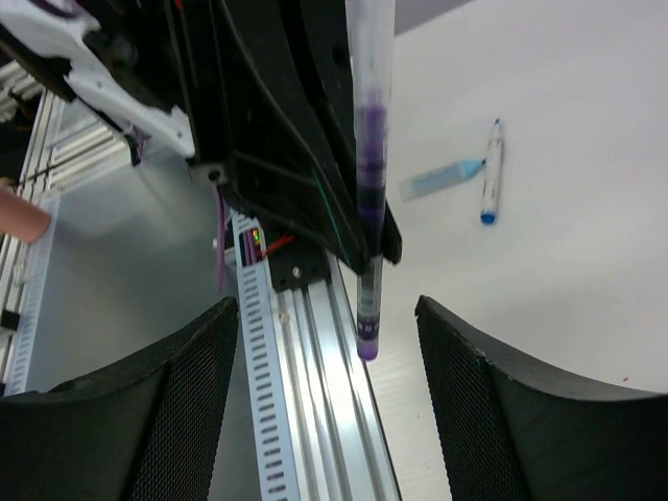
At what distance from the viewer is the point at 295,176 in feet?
0.512

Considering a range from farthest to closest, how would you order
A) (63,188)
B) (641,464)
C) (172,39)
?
(63,188)
(172,39)
(641,464)

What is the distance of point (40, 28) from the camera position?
0.337 m

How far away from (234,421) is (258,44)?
391 mm

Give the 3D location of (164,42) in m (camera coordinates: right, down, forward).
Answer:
(-0.096, -0.120, 0.232)

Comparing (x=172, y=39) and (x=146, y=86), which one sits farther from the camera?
(x=146, y=86)

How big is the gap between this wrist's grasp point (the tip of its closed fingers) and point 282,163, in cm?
6.0

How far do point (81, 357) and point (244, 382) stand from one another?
0.258 metres

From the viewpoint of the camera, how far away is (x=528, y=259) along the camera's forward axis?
1.311 ft

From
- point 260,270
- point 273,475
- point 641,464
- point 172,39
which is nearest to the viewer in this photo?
point 641,464

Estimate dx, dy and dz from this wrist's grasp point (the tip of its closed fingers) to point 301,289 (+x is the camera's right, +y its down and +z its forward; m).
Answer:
(-0.034, 0.023, 0.321)

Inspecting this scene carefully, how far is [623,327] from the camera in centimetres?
34.5

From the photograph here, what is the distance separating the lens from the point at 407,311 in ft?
1.370

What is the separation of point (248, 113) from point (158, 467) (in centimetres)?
13.0

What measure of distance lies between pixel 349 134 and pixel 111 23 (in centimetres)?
16.9

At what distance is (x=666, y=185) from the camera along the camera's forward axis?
386 mm

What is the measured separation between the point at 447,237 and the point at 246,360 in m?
0.258

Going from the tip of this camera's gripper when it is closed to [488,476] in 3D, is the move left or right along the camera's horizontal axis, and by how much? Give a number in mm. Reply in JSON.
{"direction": "right", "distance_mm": 34}

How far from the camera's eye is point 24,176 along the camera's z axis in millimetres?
814

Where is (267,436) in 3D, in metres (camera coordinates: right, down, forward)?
(-0.064, 0.185, 0.405)

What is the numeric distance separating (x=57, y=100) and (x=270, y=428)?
91.7 cm

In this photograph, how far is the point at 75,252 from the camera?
646 mm

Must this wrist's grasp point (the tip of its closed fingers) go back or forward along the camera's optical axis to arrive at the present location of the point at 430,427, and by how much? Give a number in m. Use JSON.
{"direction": "forward", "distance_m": 0.212}

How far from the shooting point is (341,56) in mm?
156

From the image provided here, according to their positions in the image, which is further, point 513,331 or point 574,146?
point 574,146

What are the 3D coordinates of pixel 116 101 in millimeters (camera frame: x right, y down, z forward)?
(-220, -153, 413)

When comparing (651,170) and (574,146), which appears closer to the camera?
(651,170)
